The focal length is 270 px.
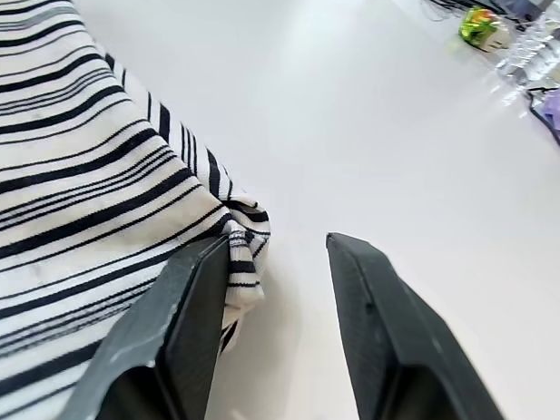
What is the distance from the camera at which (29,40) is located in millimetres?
133

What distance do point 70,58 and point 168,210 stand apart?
9.5cm

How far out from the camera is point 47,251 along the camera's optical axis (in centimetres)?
8.6

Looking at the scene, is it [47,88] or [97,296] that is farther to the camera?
[47,88]

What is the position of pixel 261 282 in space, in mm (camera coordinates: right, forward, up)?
(-8, 115, -31)

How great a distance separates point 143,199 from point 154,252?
0.82 inches

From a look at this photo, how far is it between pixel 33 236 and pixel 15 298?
20mm

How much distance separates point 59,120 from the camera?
0.114 m

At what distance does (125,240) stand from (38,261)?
0.024 m

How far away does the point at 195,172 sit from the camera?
0.371ft

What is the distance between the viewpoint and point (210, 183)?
112 mm

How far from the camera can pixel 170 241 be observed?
0.097 meters

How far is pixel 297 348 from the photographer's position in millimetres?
109

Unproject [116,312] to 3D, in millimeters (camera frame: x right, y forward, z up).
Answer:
(-49, 82, -31)

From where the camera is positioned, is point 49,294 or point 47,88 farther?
point 47,88

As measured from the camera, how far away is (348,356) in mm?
77

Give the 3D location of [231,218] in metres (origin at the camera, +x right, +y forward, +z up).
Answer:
(-0.018, 0.103, -0.003)

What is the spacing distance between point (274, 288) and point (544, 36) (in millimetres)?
569

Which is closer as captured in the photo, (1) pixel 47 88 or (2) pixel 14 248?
(2) pixel 14 248

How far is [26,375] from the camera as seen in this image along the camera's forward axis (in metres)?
0.066

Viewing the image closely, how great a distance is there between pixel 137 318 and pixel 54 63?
0.444 feet
